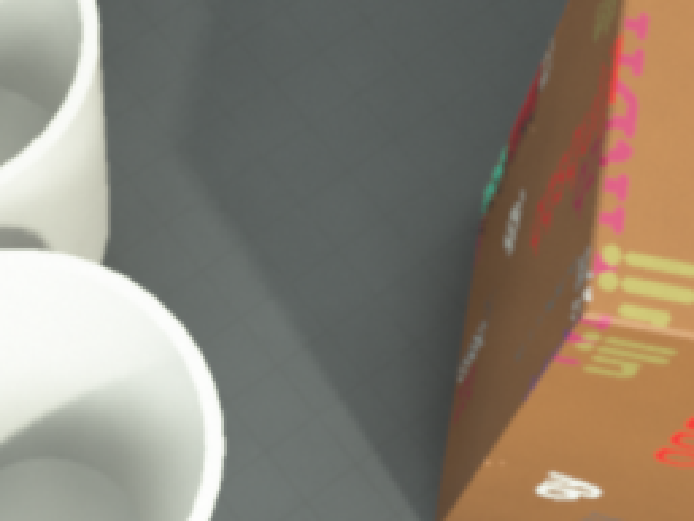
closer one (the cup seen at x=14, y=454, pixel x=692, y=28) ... pixel x=692, y=28
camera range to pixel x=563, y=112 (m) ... 0.360
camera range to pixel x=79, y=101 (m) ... 0.369
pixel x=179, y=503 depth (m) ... 0.372
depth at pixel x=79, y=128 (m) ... 0.376
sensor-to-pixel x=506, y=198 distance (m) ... 0.428
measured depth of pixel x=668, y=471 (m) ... 0.358
